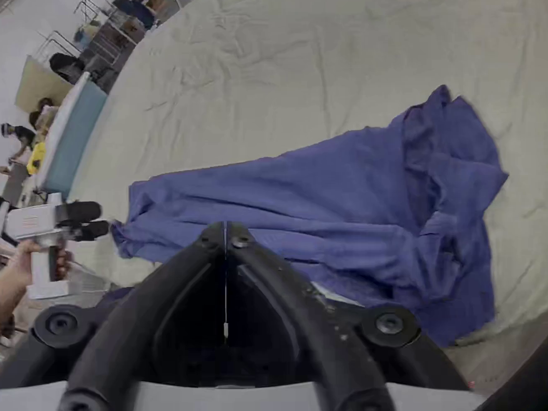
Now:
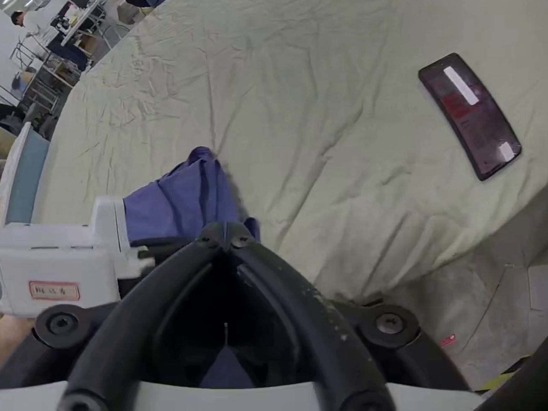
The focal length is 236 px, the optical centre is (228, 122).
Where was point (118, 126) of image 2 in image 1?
[191, 87]
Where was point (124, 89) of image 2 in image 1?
[201, 47]
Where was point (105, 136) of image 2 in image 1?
[173, 96]
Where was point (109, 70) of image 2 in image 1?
[182, 26]
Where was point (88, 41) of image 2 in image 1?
[156, 0]
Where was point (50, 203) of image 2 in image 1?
[99, 160]
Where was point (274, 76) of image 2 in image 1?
[406, 56]
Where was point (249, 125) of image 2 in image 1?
[376, 111]
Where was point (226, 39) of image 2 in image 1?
[337, 5]
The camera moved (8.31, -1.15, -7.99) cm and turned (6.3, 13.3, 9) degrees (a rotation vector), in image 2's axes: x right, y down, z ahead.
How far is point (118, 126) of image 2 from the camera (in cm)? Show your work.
Match in image 1: (191, 87)
Lens distortion: too large to triangulate
Estimated depth ≈ 61.4 cm
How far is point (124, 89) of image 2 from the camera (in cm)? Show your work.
Match in image 1: (201, 47)
Lens distortion: too large to triangulate
Estimated depth ≈ 71.3 cm
